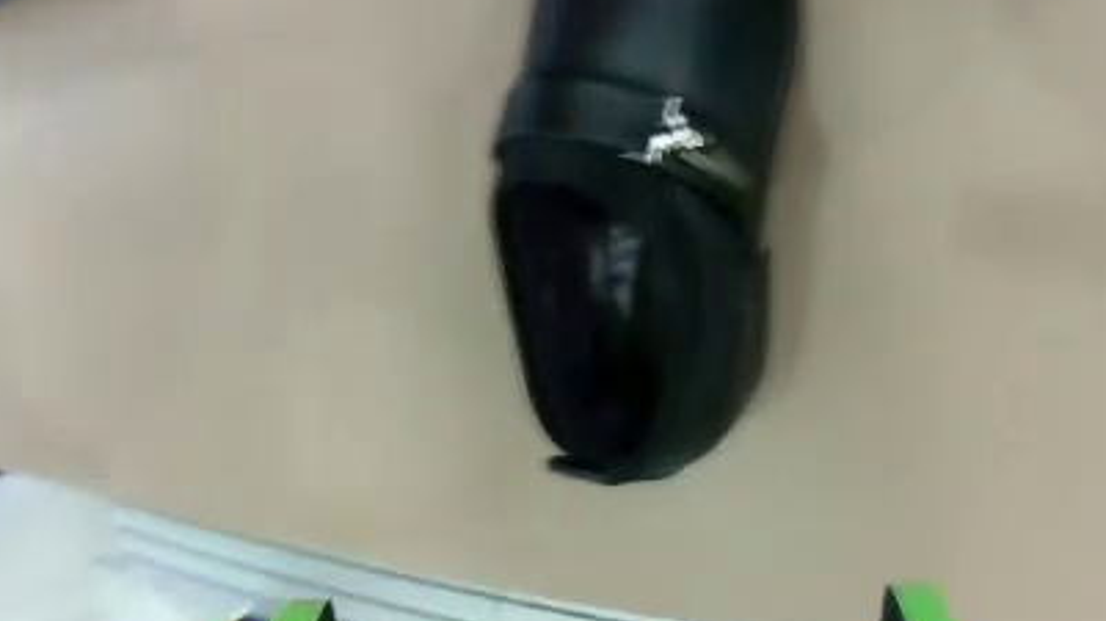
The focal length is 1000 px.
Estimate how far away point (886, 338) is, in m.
0.371
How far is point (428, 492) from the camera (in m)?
0.506
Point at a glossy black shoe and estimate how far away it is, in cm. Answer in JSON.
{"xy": [646, 100], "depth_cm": 30.8}
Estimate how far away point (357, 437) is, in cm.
51.9
